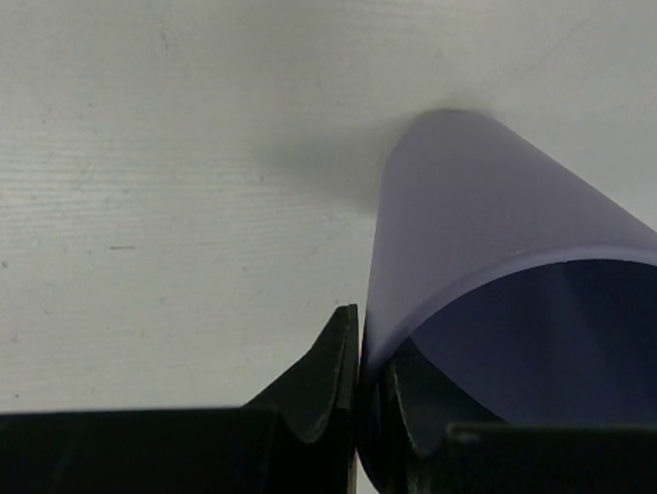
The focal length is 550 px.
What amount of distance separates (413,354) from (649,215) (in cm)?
21.1

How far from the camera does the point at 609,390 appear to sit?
0.135m

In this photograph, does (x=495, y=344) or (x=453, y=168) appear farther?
(x=495, y=344)

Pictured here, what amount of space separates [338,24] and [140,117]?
0.277 feet

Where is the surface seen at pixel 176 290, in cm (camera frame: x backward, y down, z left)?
(-24.9, 1.9, 6.7)

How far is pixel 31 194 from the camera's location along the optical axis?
225mm

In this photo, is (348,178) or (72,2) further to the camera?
(348,178)

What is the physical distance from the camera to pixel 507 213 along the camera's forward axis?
10.6 cm

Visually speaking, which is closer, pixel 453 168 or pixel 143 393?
pixel 453 168

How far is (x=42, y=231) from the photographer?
0.762 ft

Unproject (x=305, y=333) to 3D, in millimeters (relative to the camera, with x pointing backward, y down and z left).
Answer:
(-265, 42, 11)

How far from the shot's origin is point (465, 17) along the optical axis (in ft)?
0.687

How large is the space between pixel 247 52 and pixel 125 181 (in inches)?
2.82

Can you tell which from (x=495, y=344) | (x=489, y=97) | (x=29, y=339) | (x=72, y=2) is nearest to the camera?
(x=495, y=344)

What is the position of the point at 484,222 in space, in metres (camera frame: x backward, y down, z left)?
(-0.105, -0.005, -0.031)

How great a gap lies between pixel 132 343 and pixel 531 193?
0.672 feet

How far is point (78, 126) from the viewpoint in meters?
0.216

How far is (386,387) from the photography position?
88 millimetres

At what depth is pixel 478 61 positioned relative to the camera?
21.7 centimetres

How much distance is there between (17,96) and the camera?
0.686ft

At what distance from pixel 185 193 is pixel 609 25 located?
0.621ft

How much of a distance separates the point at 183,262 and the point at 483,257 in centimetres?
17.5

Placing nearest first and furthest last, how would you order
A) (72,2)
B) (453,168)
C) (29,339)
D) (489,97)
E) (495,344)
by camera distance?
(453,168)
(495,344)
(72,2)
(489,97)
(29,339)
